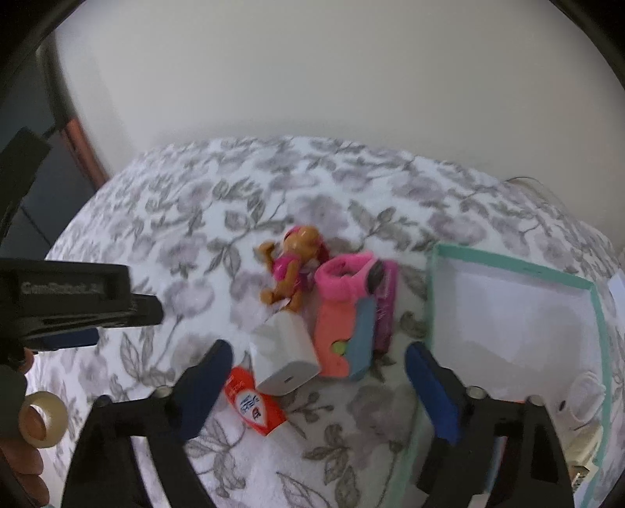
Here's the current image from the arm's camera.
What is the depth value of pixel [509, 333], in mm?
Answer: about 154 mm
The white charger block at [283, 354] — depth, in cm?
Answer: about 13.1 cm
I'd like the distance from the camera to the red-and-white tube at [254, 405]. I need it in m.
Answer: about 0.137 m
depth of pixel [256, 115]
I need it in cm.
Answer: about 40.1 cm
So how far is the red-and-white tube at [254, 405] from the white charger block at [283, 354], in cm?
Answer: about 4.5 cm
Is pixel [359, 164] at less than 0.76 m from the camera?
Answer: yes
